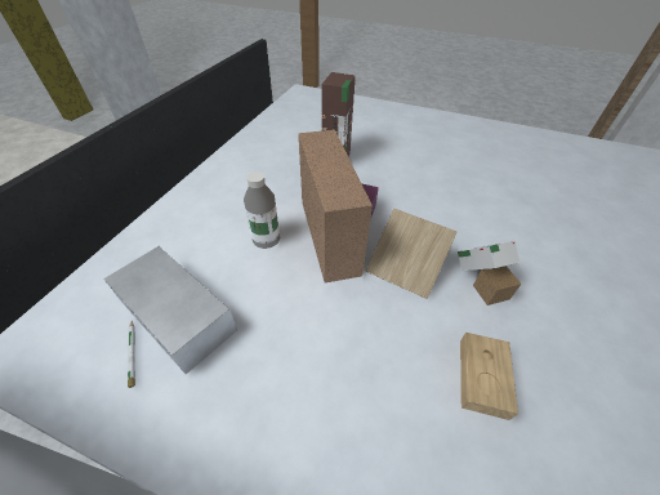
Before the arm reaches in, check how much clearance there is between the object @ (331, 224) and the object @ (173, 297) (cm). 16.9
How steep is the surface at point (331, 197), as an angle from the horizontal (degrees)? 0
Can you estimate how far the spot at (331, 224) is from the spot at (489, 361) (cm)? 30.3
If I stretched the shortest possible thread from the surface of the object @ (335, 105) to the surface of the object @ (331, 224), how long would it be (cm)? 12.8
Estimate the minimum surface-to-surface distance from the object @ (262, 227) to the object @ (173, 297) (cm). 14.3
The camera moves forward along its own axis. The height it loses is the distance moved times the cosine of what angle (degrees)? 43
